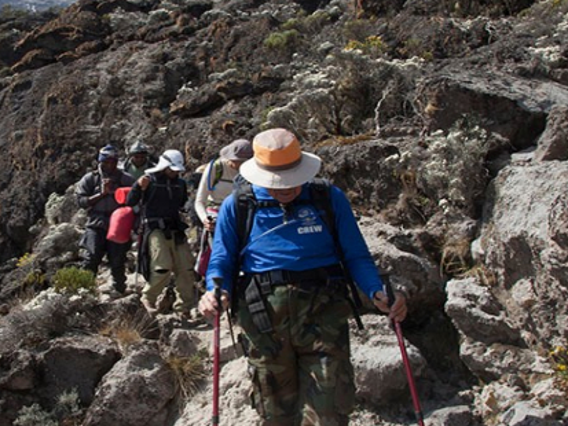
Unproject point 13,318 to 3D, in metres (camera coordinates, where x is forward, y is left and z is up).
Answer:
(6.48, 2.54, -1.00)

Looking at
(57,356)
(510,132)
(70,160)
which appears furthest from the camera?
(70,160)

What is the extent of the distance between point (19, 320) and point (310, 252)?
11.9 feet

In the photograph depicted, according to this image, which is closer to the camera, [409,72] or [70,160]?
[409,72]

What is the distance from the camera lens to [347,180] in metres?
7.58

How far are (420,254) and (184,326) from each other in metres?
2.14

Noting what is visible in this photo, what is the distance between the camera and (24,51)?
2022 centimetres

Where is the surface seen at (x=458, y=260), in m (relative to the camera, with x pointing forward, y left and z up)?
(6.20, -1.36, -0.38)

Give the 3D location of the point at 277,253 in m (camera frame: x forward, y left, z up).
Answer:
(3.77, 0.05, -0.21)

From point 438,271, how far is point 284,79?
23.2ft

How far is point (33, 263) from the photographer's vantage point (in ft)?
35.7

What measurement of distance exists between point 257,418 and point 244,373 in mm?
525

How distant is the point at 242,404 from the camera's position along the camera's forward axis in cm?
543

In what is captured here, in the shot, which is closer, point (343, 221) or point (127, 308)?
point (343, 221)

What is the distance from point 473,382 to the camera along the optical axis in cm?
531

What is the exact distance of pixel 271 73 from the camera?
1273 cm

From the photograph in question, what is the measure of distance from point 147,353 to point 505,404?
267cm

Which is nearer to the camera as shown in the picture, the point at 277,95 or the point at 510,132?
the point at 510,132

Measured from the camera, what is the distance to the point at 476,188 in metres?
6.54

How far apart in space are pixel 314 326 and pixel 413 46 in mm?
8117

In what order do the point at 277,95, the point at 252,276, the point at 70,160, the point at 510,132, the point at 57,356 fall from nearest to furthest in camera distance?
the point at 252,276 < the point at 57,356 < the point at 510,132 < the point at 277,95 < the point at 70,160

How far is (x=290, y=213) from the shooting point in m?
3.82

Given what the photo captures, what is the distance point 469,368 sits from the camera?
5.32 m
